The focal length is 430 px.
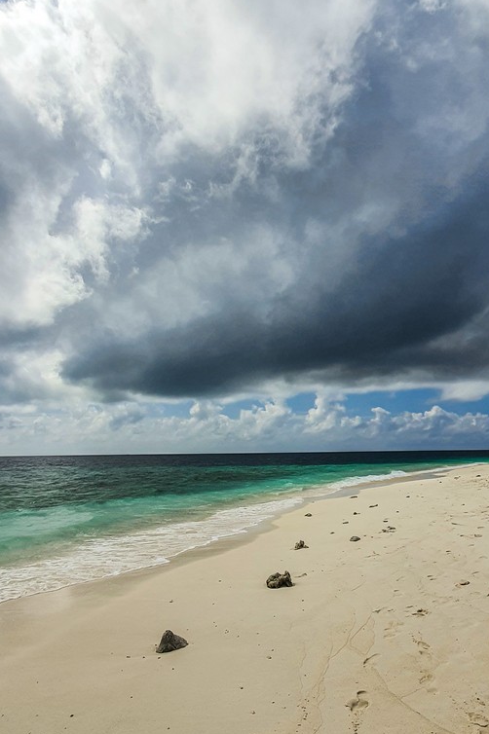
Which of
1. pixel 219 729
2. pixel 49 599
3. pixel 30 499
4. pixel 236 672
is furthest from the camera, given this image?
pixel 30 499

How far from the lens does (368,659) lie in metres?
6.47

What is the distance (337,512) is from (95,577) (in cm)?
1306

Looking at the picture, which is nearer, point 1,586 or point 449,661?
point 449,661

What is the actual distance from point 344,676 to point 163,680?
267 centimetres

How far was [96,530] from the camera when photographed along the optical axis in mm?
22232

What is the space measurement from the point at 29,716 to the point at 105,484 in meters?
49.6

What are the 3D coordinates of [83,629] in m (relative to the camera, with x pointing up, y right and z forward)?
(-5.38, -3.29, 9.52)

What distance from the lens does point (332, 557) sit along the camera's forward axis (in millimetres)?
12705

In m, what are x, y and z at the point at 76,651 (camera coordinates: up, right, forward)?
(-5.14, -3.03, 8.44)

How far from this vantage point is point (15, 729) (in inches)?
242

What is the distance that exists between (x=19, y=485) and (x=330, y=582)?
5373 cm

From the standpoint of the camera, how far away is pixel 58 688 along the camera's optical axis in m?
7.07

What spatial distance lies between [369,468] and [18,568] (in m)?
69.7

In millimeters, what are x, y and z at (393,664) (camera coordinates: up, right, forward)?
(-4027, 2034, 6236)

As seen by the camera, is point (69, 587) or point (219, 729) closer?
point (219, 729)

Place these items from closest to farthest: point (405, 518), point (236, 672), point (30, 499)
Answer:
1. point (236, 672)
2. point (405, 518)
3. point (30, 499)

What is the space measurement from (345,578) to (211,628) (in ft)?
11.0

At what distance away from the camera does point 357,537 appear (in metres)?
14.5

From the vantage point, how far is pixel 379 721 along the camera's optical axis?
17.0 ft

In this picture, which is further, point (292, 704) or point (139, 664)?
point (139, 664)

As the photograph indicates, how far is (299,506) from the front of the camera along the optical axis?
1108 inches

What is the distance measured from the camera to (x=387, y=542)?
1320 cm
